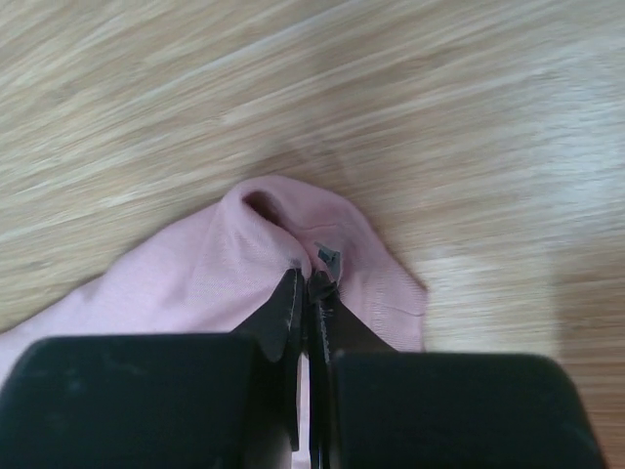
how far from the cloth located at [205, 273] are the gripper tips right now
around 6 centimetres
